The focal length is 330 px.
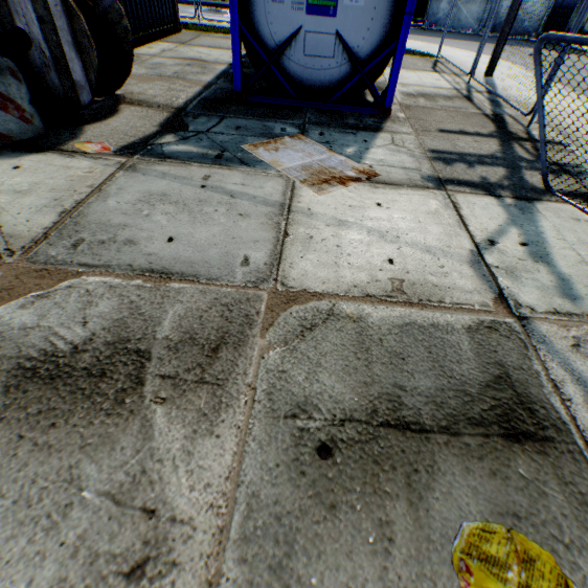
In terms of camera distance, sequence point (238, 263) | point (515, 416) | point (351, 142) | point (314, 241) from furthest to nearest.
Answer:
1. point (351, 142)
2. point (314, 241)
3. point (238, 263)
4. point (515, 416)

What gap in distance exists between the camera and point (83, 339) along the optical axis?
2178 millimetres

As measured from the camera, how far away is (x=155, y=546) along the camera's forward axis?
1.45 m

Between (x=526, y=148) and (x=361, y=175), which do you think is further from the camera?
(x=526, y=148)

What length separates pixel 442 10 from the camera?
72.9 ft

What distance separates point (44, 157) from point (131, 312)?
294cm

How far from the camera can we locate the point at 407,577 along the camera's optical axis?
1.41 m

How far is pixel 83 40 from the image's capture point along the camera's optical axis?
415 cm

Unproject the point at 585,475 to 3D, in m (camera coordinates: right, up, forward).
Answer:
(1.53, -0.95, 1.72)

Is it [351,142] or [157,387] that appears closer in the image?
[157,387]

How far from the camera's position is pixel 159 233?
9.95 ft

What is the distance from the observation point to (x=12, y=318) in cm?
227

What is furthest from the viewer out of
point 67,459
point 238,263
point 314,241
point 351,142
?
point 351,142

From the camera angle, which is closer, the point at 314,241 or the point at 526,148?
the point at 314,241

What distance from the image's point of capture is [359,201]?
3.69 metres

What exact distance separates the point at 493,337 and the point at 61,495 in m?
2.67

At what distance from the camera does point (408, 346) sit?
2.27 m

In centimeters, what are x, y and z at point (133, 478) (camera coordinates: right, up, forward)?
(-75, -86, 163)

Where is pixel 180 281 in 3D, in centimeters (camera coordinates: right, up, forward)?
(-86, 10, 260)

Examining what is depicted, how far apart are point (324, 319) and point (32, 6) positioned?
5086 millimetres

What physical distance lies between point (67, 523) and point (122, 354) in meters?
0.87

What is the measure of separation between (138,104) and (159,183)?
2.95 m

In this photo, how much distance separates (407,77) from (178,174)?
8.05 meters
